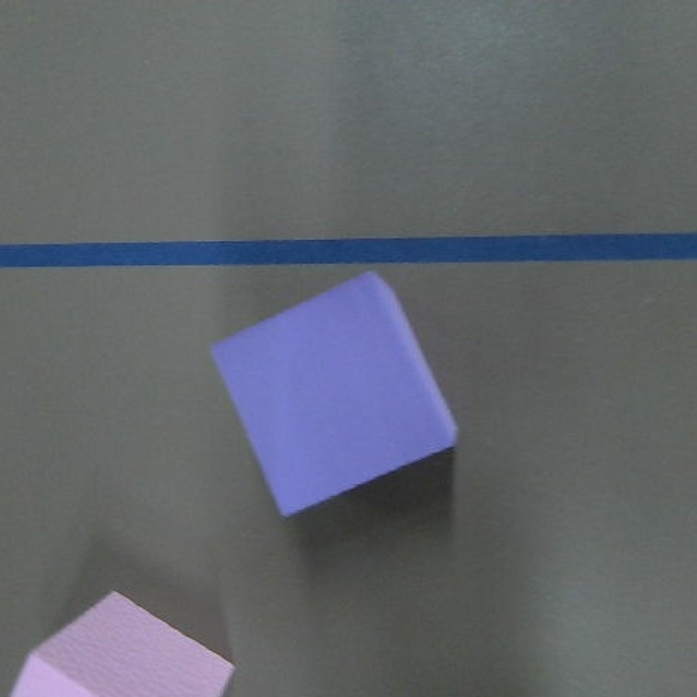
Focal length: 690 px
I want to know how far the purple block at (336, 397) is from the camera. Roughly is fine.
22 cm
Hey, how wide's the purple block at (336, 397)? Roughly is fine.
6 cm
